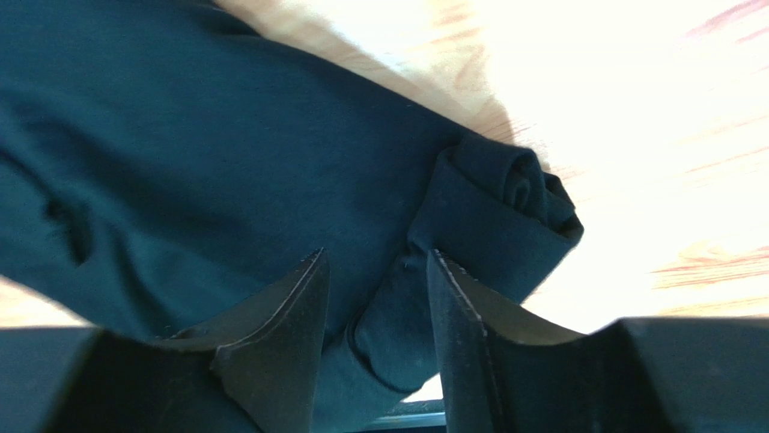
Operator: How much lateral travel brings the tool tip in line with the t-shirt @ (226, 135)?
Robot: left 6.7 cm
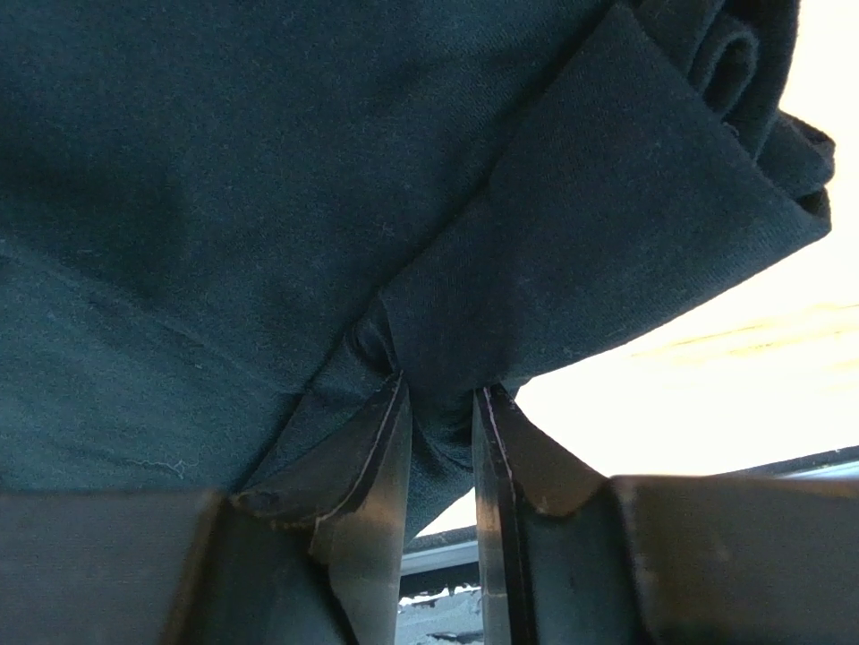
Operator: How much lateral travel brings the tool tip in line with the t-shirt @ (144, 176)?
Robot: left 6.1 cm
